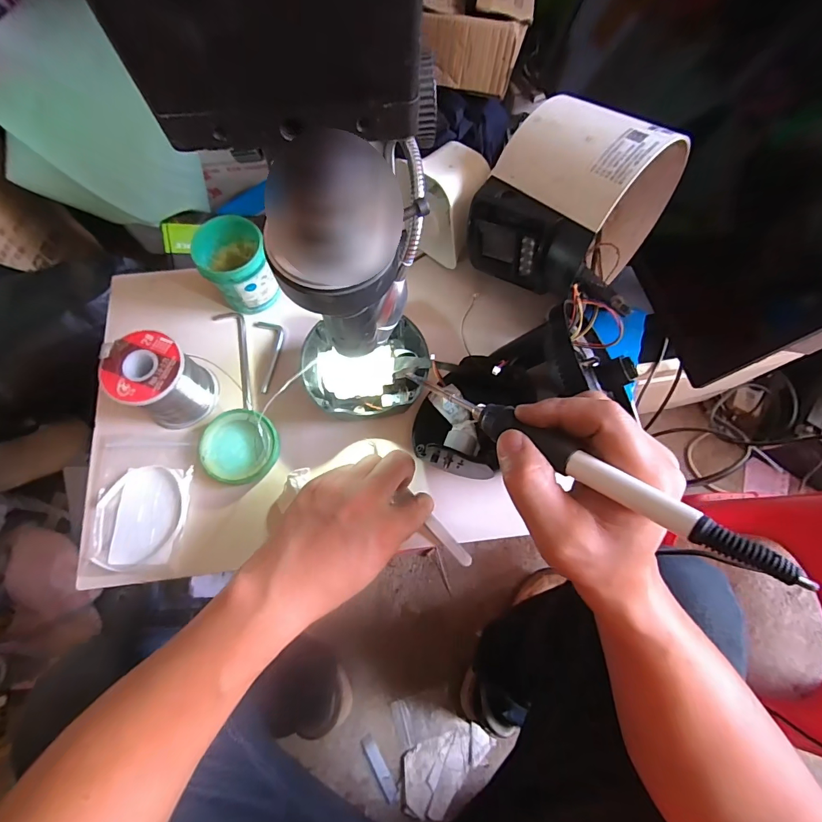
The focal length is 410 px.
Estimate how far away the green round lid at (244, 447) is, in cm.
36.1
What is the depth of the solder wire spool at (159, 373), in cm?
35.4
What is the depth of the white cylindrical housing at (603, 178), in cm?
34.8
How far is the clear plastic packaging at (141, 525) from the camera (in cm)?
34.8
